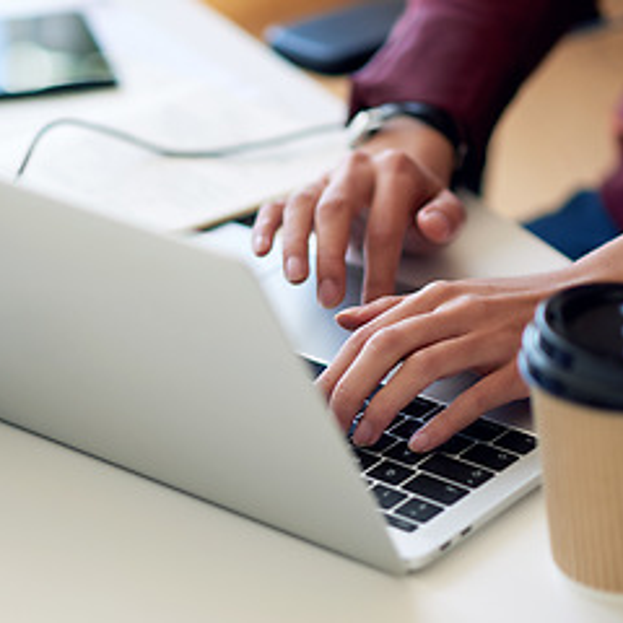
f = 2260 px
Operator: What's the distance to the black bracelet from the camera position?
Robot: 1.25 meters
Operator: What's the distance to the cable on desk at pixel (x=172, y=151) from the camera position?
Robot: 1.26 meters
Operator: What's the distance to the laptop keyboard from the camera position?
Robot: 0.96 meters
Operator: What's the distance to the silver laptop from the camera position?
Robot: 0.92 meters
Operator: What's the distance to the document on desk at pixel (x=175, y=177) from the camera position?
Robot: 1.23 meters
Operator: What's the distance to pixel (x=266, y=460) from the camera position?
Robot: 0.91 meters
